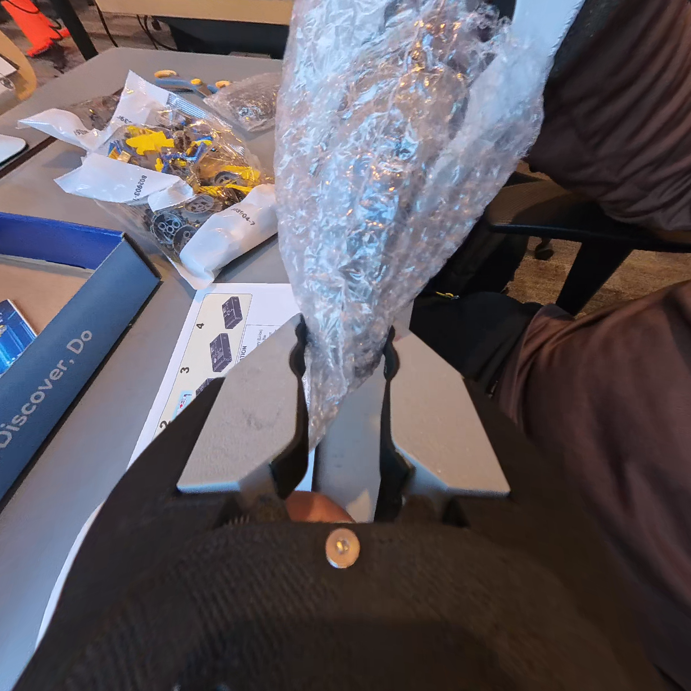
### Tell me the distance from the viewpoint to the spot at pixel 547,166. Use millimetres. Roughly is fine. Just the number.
277

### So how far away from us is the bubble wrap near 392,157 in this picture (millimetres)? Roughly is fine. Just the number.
80

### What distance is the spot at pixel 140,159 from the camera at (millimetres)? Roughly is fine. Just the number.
296

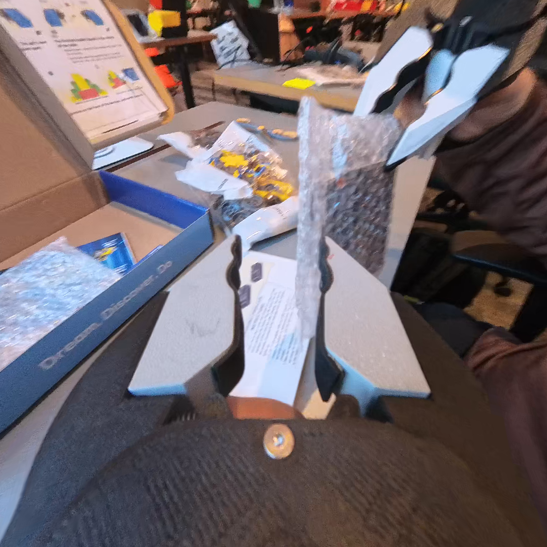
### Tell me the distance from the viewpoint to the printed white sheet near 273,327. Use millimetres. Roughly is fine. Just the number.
294

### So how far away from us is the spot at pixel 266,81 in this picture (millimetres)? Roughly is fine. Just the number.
771

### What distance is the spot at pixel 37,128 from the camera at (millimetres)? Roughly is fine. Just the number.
367

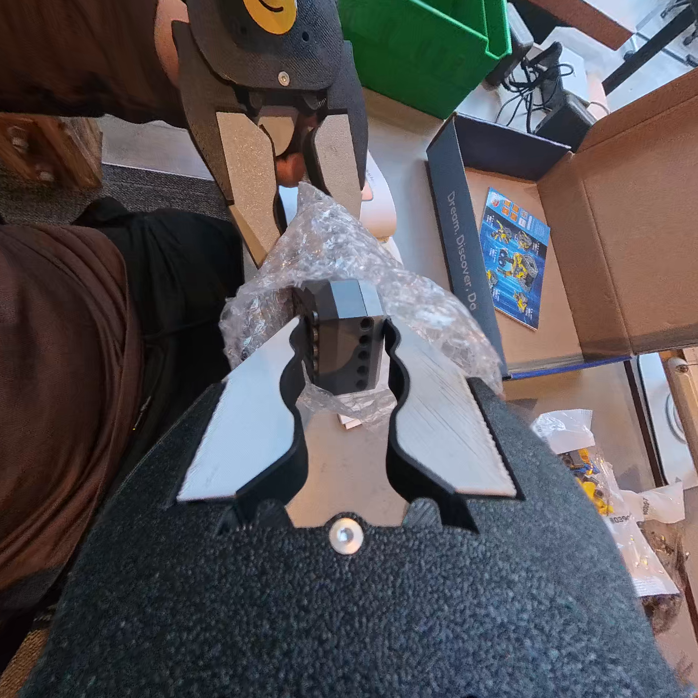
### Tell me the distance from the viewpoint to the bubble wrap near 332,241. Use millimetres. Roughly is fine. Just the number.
141

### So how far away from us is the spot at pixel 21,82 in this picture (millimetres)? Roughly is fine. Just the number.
206

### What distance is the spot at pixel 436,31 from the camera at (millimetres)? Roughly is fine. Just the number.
318

